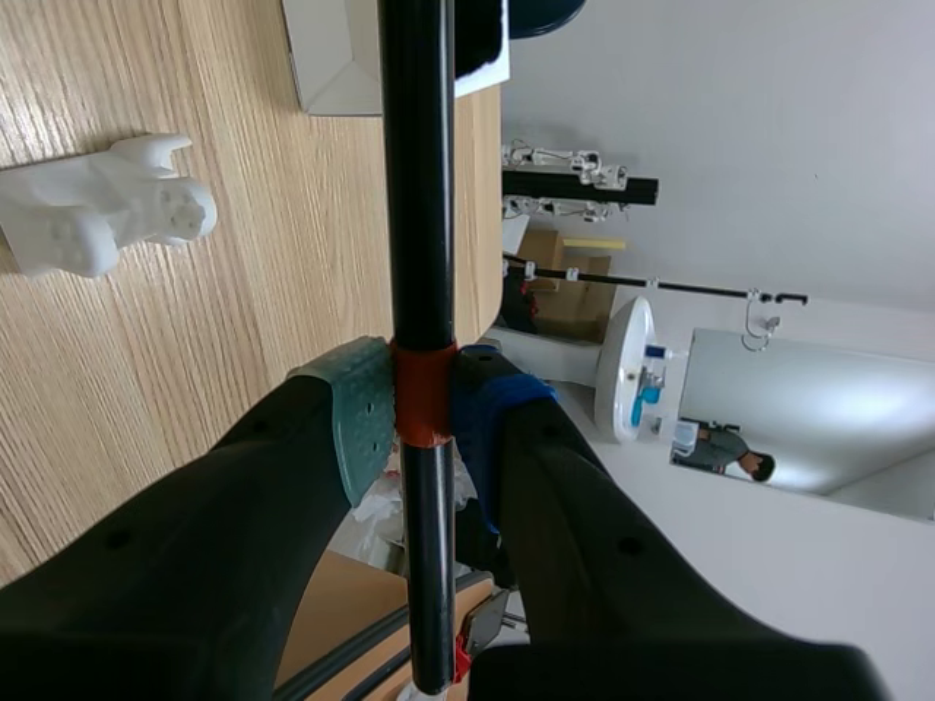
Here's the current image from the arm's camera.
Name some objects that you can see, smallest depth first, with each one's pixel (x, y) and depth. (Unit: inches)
- white plastic figurine: [75, 215], 7.3 in
- white box: [335, 44], 12.4 in
- wall mirror: [848, 427], 83.4 in
- white sink: [614, 368], 83.8 in
- cardboard box: [569, 310], 98.0 in

